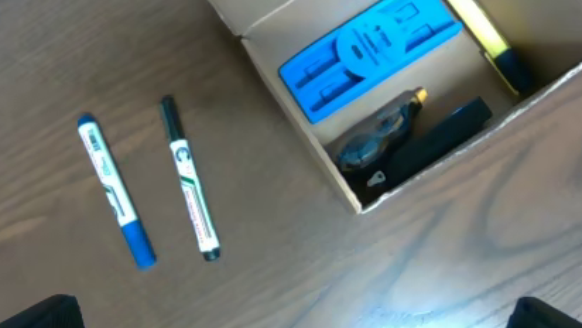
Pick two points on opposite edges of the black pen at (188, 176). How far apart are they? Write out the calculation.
Physical size ≈ 14.3 cm
Endpoints: (166, 96), (213, 260)
Size in pixels = √((213 - 166)² + (260 - 96)²) = 171 px
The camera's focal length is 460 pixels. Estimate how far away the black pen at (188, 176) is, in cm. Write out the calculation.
Distance from the camera = focal length · physical size / size in pixels = 460 · 14.3 / 171 = 38.5 cm
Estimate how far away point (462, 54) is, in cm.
37.6
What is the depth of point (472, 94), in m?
0.371
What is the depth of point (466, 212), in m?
0.362
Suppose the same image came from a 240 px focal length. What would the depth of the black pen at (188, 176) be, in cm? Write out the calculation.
Distance from the camera = focal length · physical size / size in pixels = 240 · 14.3 / 171 = 20.1 cm
